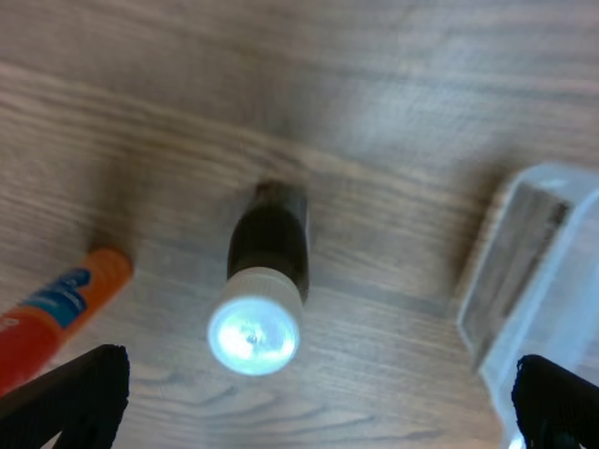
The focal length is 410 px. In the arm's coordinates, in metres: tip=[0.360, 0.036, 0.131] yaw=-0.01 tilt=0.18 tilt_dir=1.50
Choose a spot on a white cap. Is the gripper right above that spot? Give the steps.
White cap: pixel (252, 328)
Going straight down, the gripper lands at: (316, 218)
Gap right in the image: about -0.019 m
Gap up in the image: about -0.005 m
Image right, in the arm's axes = (cos(yaw), sin(yaw)) = (cos(-0.01), sin(-0.01)) = (1.000, -0.010)
Image up, in the arm's axes = (-sin(yaw), cos(yaw)) = (0.010, 1.000)
Move = gap right * image right + gap up * image up = -0.019 * (1.000, -0.010) + (-0.005) * (0.010, 1.000) = (-0.019, -0.005) m
Goal = tip + move = (0.360, 0.036) + (-0.019, -0.005) = (0.341, 0.031) m
Length of the move = sqrt((-0.019)^2 + (-0.005)^2) = 0.01965 m
Lined up (within 0.02 m)? 0.01965 < 0.02, so yes
